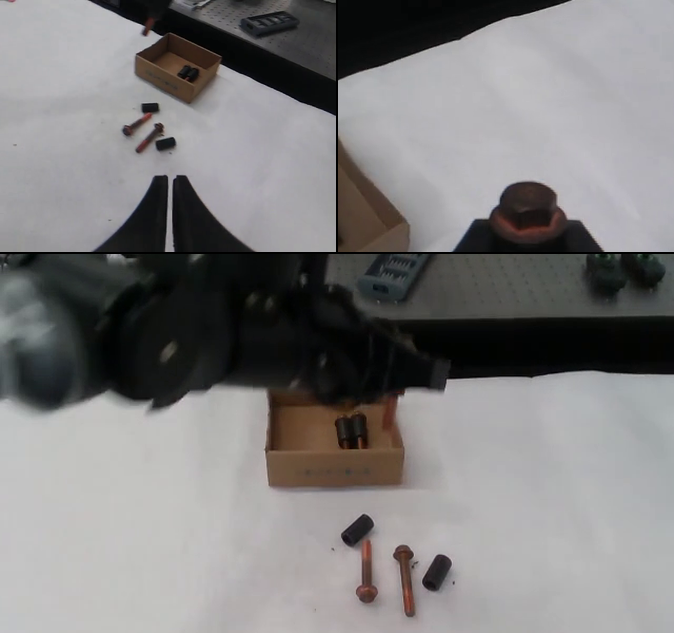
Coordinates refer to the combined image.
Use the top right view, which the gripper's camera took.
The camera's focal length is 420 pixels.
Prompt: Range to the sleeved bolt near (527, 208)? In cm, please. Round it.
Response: 10 cm

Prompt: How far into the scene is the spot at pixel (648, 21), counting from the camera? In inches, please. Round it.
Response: 25 in

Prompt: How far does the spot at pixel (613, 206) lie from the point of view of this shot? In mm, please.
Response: 426 mm

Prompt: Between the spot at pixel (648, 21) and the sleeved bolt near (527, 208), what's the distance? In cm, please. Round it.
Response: 61 cm

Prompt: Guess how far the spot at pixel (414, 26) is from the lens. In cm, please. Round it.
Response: 54 cm

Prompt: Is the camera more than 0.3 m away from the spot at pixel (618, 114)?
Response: yes

